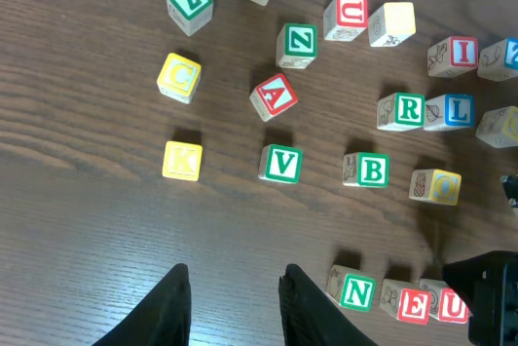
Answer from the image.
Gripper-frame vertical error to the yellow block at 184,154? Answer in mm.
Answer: 32 millimetres down
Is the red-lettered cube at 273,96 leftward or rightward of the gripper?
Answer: right
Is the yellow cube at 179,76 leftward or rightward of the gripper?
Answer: left
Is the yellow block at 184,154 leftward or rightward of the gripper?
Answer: left
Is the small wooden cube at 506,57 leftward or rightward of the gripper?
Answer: right
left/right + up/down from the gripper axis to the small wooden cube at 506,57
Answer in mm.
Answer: 268 millimetres to the right / 37 millimetres up
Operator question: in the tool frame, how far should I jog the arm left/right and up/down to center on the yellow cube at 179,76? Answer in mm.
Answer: 45 millimetres to the left / 26 millimetres up
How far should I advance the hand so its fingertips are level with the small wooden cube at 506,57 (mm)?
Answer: 254 millimetres
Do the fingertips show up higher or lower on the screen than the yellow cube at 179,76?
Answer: lower
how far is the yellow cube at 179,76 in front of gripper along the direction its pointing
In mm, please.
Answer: 203 millimetres
